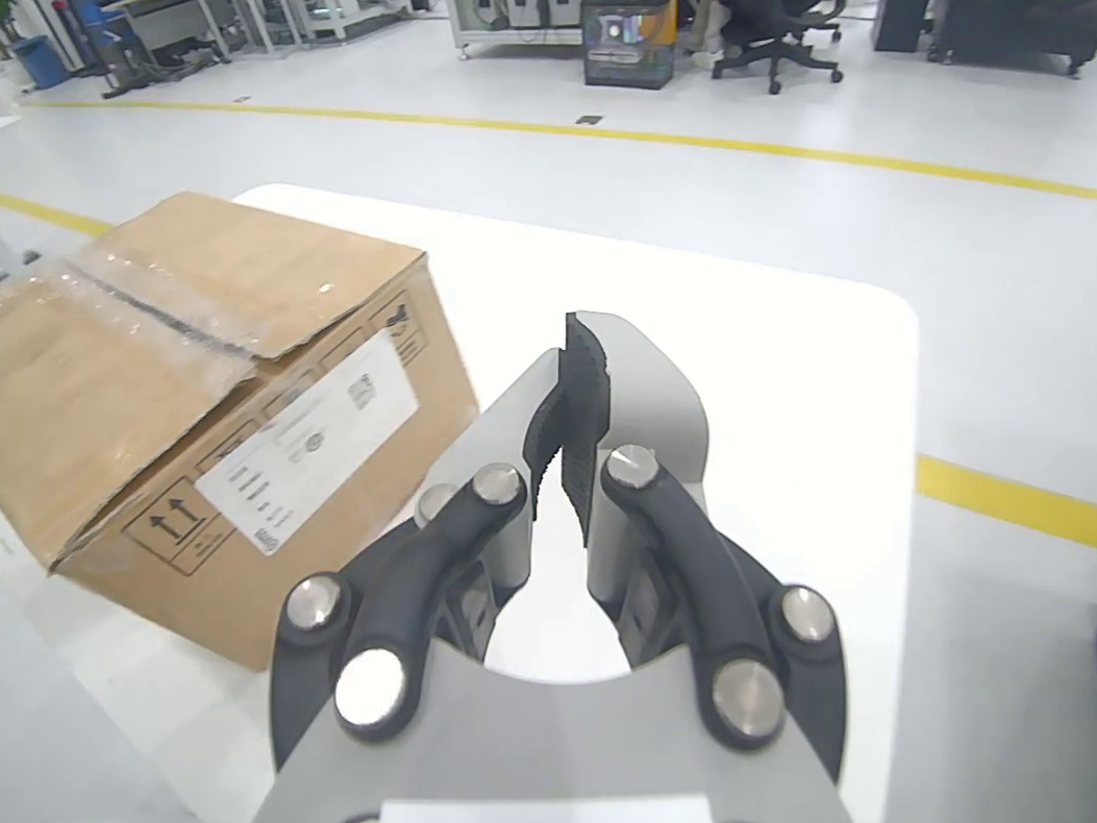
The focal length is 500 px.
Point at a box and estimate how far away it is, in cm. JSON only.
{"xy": [202, 406], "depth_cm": 23.9}
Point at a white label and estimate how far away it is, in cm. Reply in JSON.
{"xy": [285, 468], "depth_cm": 28.6}
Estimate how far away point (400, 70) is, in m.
3.471
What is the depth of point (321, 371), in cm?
28.5
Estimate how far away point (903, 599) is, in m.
0.296
